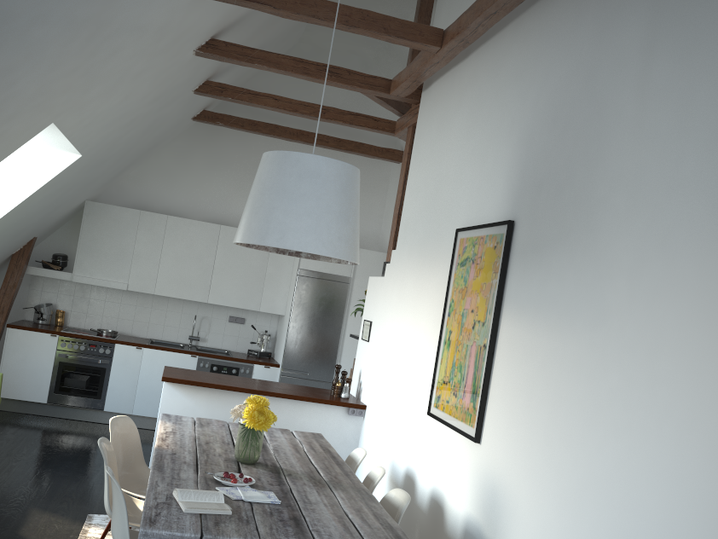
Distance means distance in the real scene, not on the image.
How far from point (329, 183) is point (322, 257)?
0.67 metres

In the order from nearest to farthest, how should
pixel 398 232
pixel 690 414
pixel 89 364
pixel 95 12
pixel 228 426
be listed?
pixel 690 414 < pixel 95 12 < pixel 228 426 < pixel 398 232 < pixel 89 364

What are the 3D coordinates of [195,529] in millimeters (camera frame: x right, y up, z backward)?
(-627, -997, -2875)

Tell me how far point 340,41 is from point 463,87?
412 centimetres

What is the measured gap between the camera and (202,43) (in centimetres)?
595

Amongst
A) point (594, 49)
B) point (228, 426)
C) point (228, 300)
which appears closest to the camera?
point (594, 49)

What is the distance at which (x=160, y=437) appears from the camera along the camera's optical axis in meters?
4.34

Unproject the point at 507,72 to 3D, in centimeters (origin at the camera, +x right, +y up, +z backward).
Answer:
(87, 116, -450)

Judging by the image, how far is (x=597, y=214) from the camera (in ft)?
10.6

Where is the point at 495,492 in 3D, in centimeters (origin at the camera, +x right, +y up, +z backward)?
(66, -108, -368)

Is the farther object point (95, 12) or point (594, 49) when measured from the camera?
point (95, 12)

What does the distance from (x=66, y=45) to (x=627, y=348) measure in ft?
10.3

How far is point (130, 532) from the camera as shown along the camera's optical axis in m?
3.67

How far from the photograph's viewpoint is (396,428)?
17.7ft

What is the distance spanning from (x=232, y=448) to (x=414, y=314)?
1711 mm

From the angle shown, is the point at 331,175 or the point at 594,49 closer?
the point at 594,49

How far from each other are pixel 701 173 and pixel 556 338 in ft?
3.39

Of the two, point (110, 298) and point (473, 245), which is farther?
point (110, 298)

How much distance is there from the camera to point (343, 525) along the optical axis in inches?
128

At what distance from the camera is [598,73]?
11.3 feet

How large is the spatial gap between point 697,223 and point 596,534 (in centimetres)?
119

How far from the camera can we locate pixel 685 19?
9.37 ft

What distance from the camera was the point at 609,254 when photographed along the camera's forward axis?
10.1 feet
